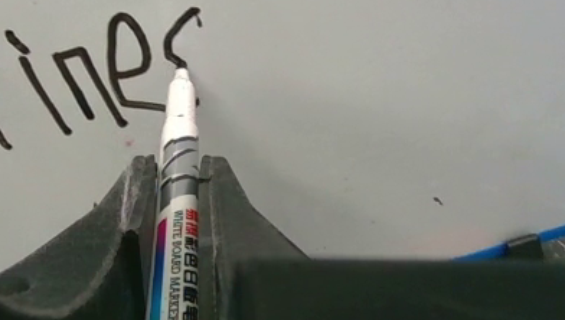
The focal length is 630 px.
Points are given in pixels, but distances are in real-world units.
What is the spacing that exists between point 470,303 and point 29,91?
0.564 ft

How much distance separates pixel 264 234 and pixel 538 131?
0.16 metres

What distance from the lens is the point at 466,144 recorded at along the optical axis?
0.725 ft

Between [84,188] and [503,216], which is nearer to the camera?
[84,188]

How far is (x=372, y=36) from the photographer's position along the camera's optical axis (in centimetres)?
19.0

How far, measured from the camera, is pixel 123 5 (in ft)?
0.56

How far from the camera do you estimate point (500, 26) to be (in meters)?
0.20

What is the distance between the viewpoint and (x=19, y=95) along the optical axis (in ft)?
0.60

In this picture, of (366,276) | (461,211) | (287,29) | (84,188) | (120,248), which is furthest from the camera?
(461,211)

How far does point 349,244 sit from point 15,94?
13.1cm

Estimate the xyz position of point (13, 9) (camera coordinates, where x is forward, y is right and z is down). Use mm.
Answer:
(165, -76, -42)

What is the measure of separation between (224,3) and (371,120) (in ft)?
0.21

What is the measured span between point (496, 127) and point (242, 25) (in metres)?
0.10

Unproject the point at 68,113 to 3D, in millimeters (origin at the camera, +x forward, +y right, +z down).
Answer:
(188, -67, -14)

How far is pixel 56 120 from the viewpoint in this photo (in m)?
0.19

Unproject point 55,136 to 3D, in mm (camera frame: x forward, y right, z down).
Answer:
(192, -72, -7)

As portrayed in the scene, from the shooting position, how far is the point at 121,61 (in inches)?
7.11

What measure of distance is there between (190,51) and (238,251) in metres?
0.11

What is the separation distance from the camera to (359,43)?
190 millimetres

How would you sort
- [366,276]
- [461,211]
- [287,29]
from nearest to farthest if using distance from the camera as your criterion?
[366,276]
[287,29]
[461,211]

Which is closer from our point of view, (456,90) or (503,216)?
(456,90)

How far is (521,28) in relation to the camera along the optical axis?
197 millimetres
